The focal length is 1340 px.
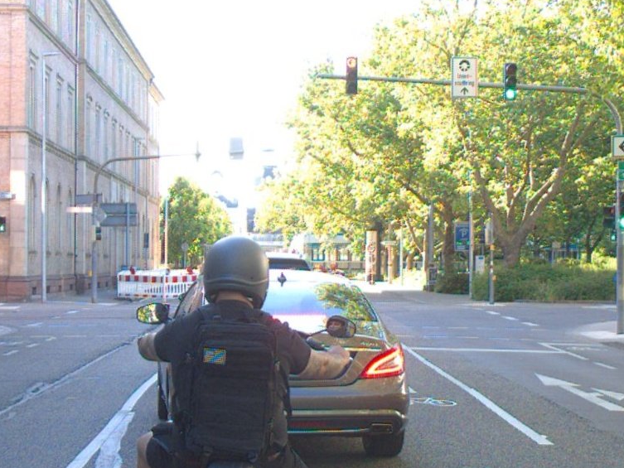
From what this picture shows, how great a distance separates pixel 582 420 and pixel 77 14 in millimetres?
50245

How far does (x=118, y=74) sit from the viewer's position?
74.7 meters

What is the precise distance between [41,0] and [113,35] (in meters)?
20.1

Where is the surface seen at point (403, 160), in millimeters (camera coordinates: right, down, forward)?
(4792, -3647, 69826)

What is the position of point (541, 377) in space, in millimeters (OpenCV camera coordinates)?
(3189, 1896, 18592)

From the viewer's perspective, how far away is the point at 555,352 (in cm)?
2411

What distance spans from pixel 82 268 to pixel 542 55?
75.9ft

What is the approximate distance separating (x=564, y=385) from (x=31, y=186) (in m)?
36.0

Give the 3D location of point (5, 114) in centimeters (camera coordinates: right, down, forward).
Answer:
(-1104, -409, 4812)

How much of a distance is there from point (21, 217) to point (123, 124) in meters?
27.8

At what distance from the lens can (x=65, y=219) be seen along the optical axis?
5739 cm

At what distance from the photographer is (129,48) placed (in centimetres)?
7780

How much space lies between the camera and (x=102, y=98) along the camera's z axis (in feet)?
222

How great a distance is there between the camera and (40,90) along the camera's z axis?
51.2 m

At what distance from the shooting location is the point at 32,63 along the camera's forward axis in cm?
5000

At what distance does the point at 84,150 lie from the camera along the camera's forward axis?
60.6m

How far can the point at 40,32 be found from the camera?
5124 centimetres
